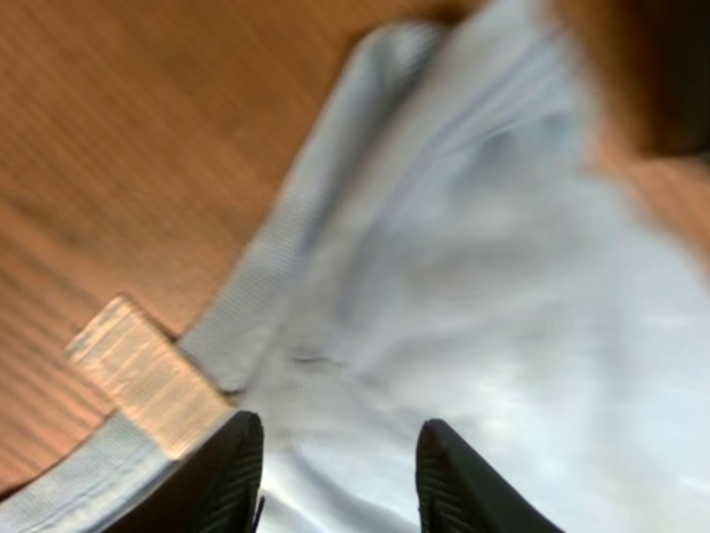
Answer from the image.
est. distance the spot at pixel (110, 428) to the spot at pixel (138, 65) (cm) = 11
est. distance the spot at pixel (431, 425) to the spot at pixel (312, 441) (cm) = 8
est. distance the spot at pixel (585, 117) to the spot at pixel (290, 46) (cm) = 8
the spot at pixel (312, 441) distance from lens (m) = 0.15
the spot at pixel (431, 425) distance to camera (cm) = 9
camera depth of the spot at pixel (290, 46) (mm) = 124
